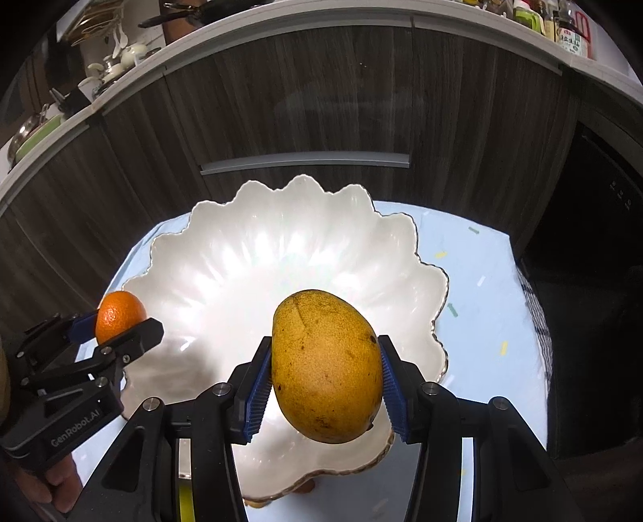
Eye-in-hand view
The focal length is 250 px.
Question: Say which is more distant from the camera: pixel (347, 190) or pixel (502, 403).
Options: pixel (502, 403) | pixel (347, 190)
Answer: pixel (347, 190)

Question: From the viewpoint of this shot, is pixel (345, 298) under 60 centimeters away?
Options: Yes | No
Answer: Yes

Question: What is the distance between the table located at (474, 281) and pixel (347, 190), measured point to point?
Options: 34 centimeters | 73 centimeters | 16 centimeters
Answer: 16 centimeters

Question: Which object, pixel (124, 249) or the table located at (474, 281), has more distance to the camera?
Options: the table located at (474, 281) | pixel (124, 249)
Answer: pixel (124, 249)

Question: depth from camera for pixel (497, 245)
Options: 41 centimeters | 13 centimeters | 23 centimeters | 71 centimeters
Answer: 23 centimeters

